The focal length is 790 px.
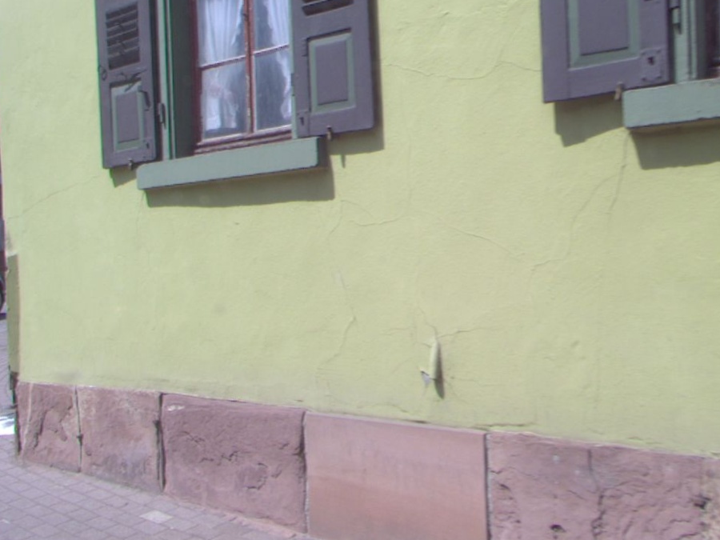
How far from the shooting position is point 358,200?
3619mm

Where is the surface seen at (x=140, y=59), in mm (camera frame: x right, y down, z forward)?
(-1200, -1123, 4536)

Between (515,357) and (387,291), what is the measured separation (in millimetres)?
707

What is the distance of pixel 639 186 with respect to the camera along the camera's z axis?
274cm

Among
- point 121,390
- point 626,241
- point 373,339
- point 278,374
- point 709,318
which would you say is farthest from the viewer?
point 121,390

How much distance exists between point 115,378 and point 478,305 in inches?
101

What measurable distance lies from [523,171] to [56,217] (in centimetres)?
331

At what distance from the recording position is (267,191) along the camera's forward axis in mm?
3994

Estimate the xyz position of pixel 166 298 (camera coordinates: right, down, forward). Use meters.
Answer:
(-1.05, 0.15, 4.53)

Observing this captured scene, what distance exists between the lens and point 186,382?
442 cm

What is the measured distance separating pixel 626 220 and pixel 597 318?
14.5 inches

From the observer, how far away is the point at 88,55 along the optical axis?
4894 mm

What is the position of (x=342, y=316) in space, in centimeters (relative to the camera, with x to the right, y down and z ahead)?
(-7, 21, 373)

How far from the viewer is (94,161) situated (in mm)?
4948

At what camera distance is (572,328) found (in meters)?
2.93

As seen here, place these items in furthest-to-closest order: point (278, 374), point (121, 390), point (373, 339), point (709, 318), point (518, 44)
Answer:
point (121, 390), point (278, 374), point (373, 339), point (518, 44), point (709, 318)

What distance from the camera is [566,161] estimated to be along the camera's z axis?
293 cm

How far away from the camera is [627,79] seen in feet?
8.79

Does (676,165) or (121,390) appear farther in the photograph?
(121,390)

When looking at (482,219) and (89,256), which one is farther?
(89,256)

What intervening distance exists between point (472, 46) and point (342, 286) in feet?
4.01

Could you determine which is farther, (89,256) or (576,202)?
(89,256)

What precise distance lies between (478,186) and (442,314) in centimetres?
54
